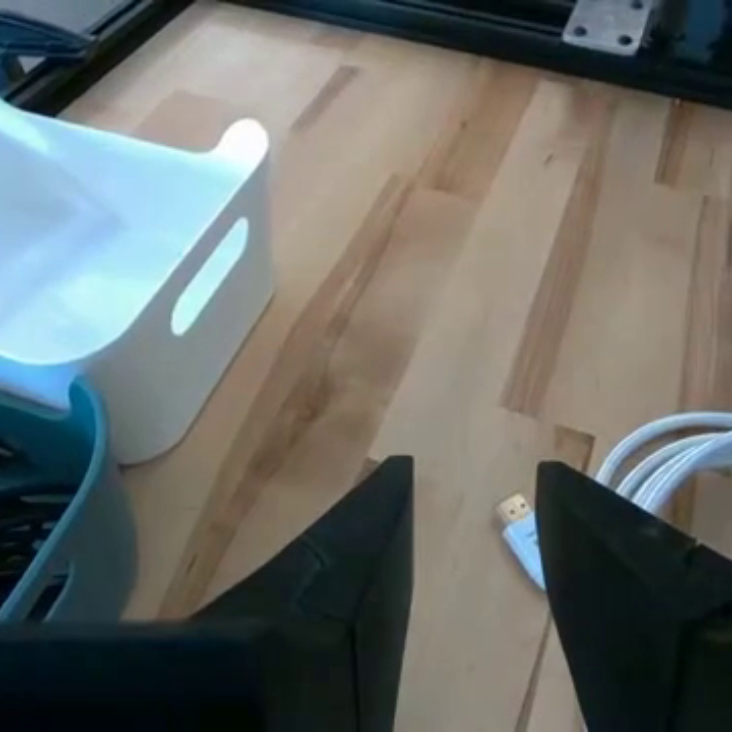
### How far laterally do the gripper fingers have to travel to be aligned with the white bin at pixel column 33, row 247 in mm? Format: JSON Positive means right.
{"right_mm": -206}

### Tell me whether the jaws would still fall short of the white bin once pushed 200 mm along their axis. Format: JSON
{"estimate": true}

